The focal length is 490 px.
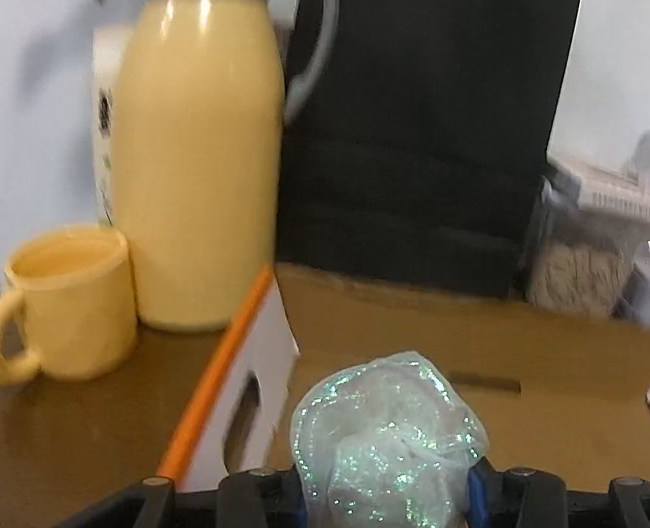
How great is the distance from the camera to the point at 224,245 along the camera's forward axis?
0.364 m

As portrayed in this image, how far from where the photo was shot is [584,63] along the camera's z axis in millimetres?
469

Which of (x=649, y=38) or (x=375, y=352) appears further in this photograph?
(x=649, y=38)

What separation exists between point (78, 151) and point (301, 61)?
37.8 centimetres

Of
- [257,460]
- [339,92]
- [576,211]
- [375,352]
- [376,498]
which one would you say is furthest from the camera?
[339,92]

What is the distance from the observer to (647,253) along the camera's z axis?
1.586 feet

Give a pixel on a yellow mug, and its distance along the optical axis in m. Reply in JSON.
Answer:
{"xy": [63, 302], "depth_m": 0.288}

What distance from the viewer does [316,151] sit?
46.4 cm

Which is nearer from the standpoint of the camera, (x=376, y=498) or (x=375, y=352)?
(x=376, y=498)

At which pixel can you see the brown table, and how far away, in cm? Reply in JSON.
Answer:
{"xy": [4, 451], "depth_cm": 24.3}

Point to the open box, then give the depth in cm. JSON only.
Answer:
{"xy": [462, 344], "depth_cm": 33.2}

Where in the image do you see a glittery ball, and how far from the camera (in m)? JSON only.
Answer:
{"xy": [388, 470], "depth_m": 0.126}

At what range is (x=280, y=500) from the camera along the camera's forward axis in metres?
0.100

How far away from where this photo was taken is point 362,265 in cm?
49.2

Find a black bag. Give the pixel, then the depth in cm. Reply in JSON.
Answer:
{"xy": [423, 122], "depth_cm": 43.5}

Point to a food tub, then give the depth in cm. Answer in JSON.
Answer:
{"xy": [581, 259], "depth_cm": 43.3}

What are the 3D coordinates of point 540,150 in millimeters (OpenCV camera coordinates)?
(194, -110, 413)

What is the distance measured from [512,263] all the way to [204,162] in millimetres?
305

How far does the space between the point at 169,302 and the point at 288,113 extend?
167 mm

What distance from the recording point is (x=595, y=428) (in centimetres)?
30.1

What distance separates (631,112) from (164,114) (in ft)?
1.629

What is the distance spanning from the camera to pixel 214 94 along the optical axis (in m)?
0.317

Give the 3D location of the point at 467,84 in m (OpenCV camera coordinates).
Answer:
(0.123, -0.167, 0.411)
